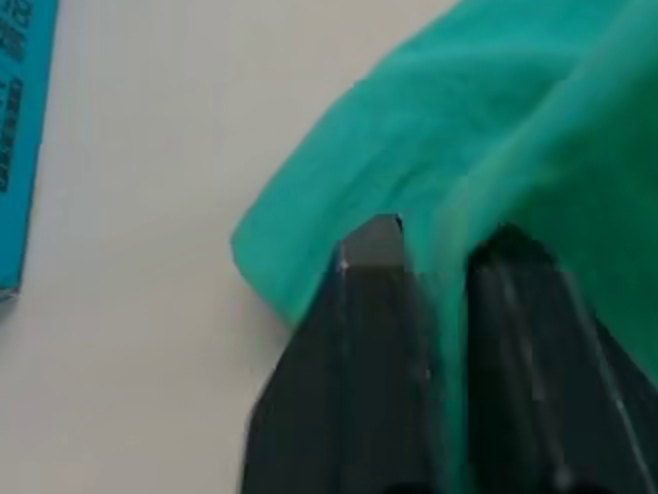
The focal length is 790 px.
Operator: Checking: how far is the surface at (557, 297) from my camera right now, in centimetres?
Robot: 7.0 centimetres.
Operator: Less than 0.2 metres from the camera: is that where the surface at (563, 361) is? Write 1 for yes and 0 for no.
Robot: 1
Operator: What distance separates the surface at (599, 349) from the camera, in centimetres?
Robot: 6.7 centimetres.
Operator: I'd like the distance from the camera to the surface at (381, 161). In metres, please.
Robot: 0.132 metres.
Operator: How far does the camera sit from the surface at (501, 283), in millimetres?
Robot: 72 millimetres.
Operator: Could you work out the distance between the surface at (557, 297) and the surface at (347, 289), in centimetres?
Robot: 1.9 centimetres.
